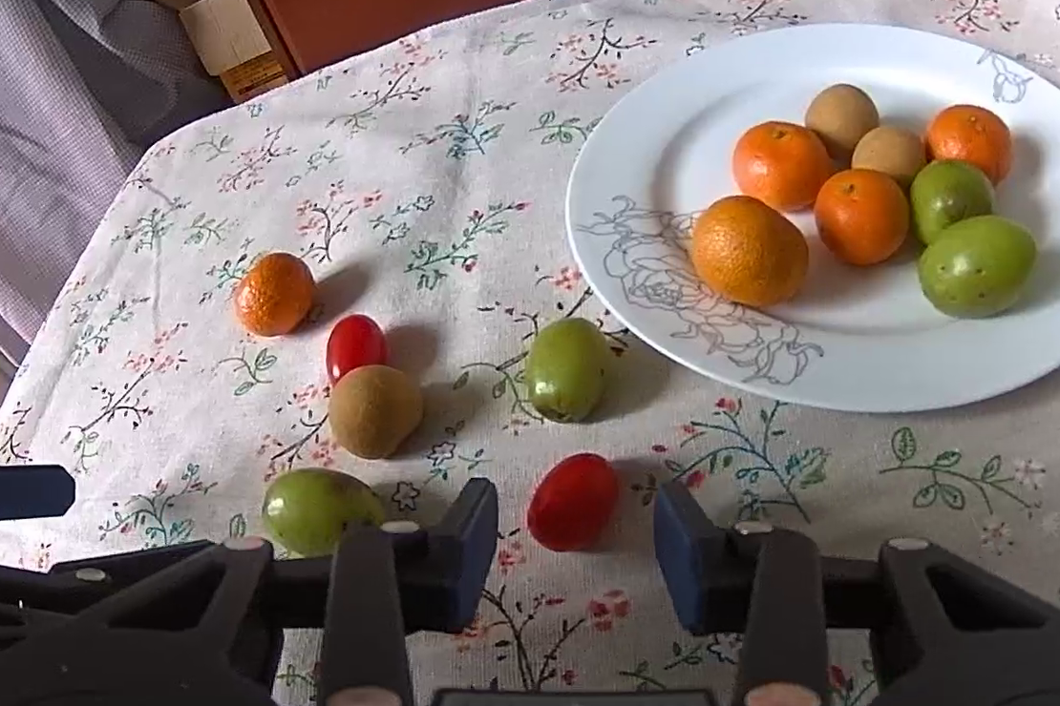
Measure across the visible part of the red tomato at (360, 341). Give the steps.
Physical size: about 2.2 cm
Edges: (325, 357), (383, 332)
Size in pixels = sqrt((383 - 325)^2 + (357 - 332)^2) = 63 px
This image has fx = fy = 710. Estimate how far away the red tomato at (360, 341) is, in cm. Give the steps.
Distance = focal length * physical size / size in pixels = 710 * 2.2 / 63 = 24.8 cm
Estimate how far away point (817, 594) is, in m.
0.077
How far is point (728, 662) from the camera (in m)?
0.150
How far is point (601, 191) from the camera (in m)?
0.255
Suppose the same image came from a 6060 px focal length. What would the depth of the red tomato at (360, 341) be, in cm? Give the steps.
Distance = focal length * physical size / size in pixels = 6060 * 2.2 / 63 = 211.6 cm
